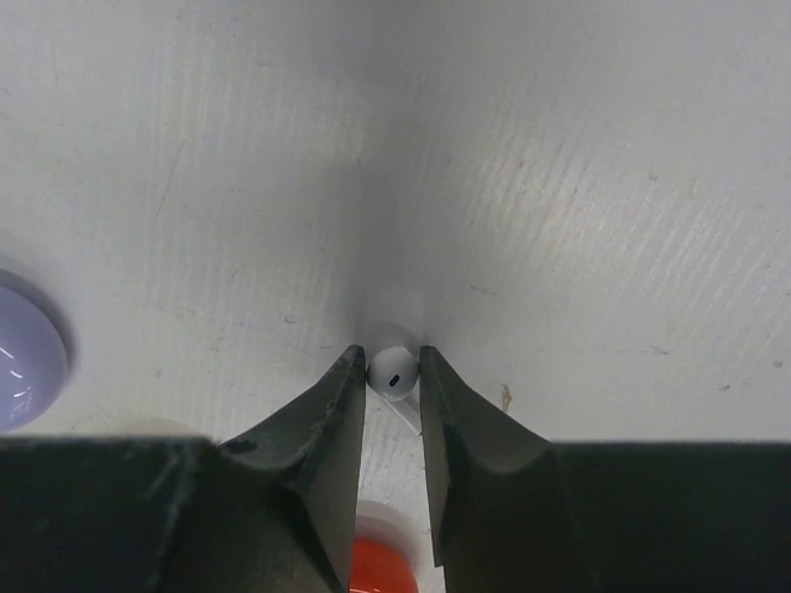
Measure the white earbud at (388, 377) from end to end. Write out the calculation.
Physical size: about 1.6 cm
Edge pixels: (375, 391), (412, 354)
Apparent size = sqrt((412 - 375)^2 + (391 - 354)^2) = 52 px
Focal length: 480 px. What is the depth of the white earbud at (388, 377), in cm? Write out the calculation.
Depth = focal length * physical size / apparent size = 480 * 1.6 / 52 = 14.8 cm
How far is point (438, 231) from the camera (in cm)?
13.7
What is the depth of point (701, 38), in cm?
11.7
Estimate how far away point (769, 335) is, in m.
0.146
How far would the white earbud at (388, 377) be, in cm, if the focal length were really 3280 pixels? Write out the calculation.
Depth = focal length * physical size / apparent size = 3280 * 1.6 / 52 = 100.9 cm
